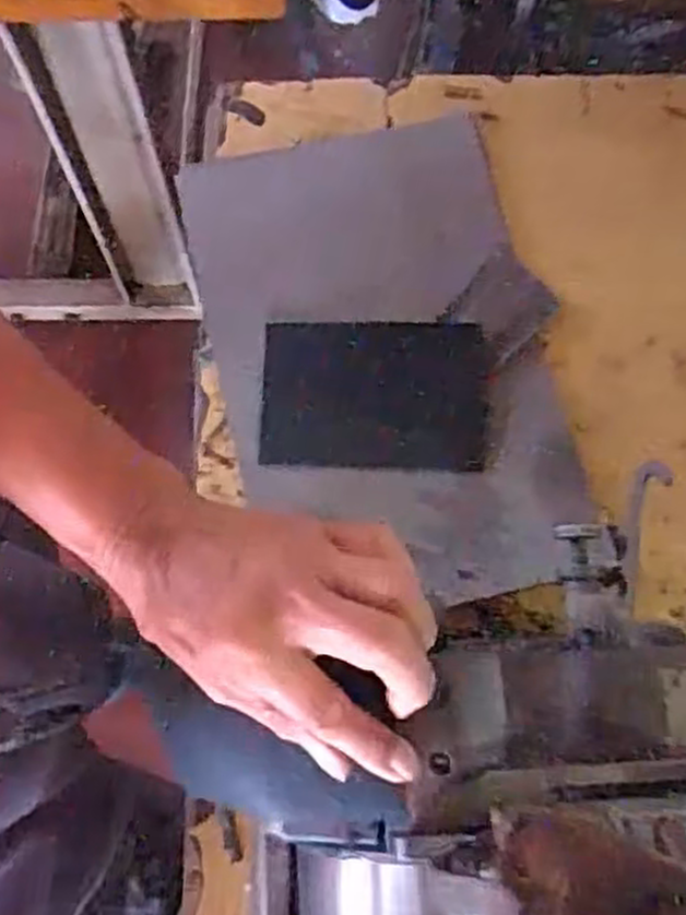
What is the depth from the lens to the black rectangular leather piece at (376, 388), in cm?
52.5
